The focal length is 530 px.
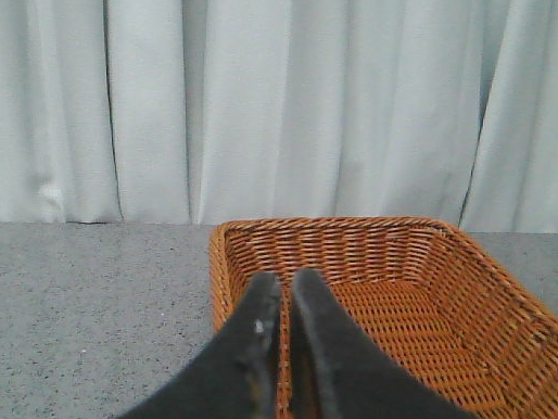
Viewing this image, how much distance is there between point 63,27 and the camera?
0.546m

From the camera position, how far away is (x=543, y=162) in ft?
2.291

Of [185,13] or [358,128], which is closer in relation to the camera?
[185,13]

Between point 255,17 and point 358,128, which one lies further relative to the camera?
point 358,128

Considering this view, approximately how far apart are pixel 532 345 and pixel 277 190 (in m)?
0.344

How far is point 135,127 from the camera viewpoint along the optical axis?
1.967 ft

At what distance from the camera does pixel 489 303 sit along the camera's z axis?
0.439m

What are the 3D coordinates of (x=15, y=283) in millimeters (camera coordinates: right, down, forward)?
(-249, 70, 519)

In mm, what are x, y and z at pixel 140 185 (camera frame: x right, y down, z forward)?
(-163, -29, 633)

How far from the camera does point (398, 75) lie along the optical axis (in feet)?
1.995

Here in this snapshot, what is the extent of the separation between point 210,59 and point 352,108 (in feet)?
0.594

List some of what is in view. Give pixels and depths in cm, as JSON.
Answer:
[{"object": "brown wicker basket", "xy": [457, 270], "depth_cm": 49.0}]

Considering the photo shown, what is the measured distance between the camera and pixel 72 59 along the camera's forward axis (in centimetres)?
56.0

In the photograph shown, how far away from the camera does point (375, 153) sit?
0.665 metres

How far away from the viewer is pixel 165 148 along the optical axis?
0.613 metres

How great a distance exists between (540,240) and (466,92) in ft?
0.738

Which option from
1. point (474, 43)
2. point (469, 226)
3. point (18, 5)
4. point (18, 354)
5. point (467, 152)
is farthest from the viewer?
point (469, 226)

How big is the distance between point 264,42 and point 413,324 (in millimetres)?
330
